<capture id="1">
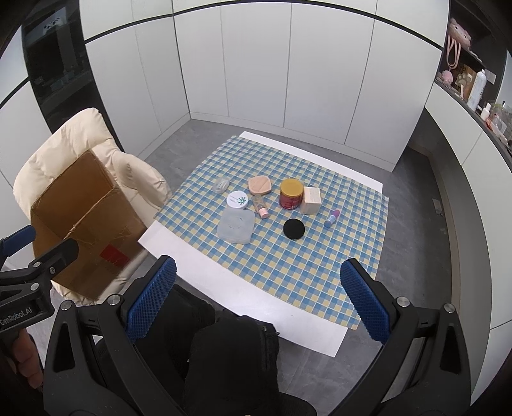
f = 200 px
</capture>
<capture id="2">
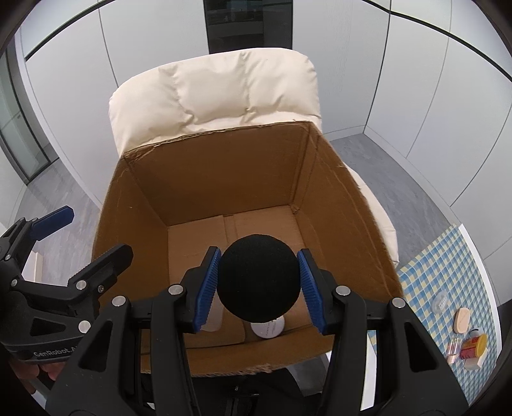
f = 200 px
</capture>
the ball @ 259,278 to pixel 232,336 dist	251 millimetres.
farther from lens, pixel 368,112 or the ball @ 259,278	Pixel 368,112.
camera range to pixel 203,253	372 millimetres.
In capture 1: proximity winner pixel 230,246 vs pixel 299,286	Pixel 299,286.
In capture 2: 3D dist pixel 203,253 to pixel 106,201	223 millimetres.
